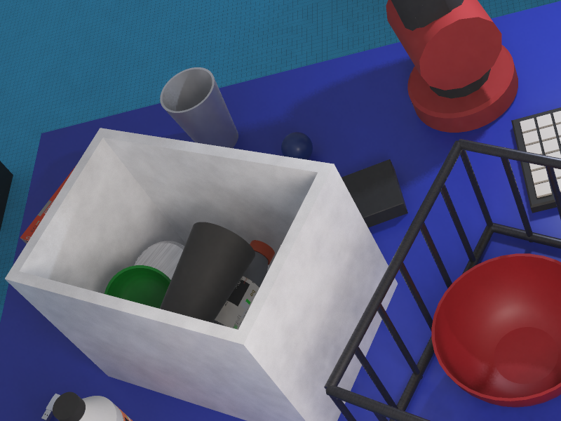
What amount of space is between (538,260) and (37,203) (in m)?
0.732

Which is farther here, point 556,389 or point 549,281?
point 549,281

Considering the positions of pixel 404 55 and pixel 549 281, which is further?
pixel 404 55

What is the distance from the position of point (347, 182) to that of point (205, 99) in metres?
0.208

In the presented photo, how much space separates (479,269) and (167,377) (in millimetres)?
349

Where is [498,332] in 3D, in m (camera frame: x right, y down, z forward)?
(0.223, 0.125, 1.068)

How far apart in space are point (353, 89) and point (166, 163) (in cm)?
33.7

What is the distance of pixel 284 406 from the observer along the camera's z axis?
1016mm

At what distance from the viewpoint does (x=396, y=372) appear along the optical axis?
1091mm

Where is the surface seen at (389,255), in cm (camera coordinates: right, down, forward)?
(12.4, 5.1, 118.2)

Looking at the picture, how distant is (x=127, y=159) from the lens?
116.0cm

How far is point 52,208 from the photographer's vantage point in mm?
1103

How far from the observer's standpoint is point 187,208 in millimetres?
1201

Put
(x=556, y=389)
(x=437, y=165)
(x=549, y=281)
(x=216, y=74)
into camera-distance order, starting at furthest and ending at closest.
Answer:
(x=216, y=74)
(x=437, y=165)
(x=549, y=281)
(x=556, y=389)

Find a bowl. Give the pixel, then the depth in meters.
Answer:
(503, 330), 1.068 meters

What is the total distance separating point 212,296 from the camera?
1.059 m

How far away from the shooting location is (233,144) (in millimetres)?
1374

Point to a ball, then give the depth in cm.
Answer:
[296,146], 128.5 cm

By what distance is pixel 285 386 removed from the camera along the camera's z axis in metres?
0.982
